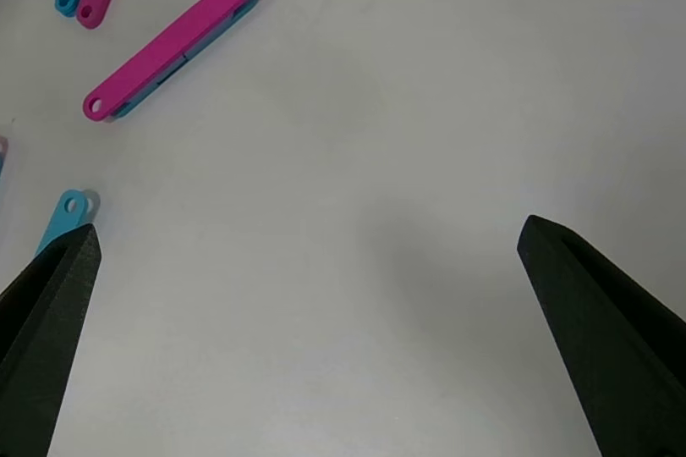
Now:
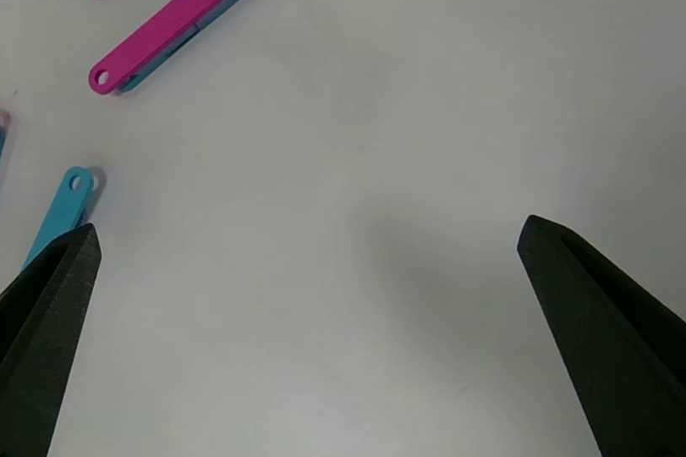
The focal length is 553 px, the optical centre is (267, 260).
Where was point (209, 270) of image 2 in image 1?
[199, 286]
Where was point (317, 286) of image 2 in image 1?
[301, 299]
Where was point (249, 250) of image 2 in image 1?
[237, 266]
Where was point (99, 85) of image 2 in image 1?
[93, 112]
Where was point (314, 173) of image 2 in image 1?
[297, 192]
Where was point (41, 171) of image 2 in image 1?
[37, 194]
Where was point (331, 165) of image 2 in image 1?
[312, 185]
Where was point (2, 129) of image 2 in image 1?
[1, 154]
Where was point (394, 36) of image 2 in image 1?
[370, 65]
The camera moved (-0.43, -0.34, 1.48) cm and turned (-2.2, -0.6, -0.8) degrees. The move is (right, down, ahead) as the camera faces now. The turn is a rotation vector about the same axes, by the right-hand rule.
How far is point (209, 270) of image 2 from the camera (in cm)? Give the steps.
In image 1: (199, 286)
Lens distortion: small
Without the rotation = (199, 286) rotated by (2.2, 0.6, 0.8) degrees = (205, 264)
Shift in y = 264 - 270 = -6 px, too small to triangulate
Depth by eye ≈ 29.3 cm
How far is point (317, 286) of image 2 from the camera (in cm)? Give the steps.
In image 1: (301, 299)
Lens distortion: small
Without the rotation = (301, 299) rotated by (2.2, 0.6, 0.8) degrees = (306, 278)
Shift in x = 306 - 317 = -11 px
Pixels from centre = 306 - 267 = 39 px
Depth = (focal length · move right - pixels from centre · move ahead) / shift = (553 · (-0.43) - 39 · 1.48) / (-11) = (-237.79 - 57.72) / (-11) = -295.51 / (-11) = 26.9 cm
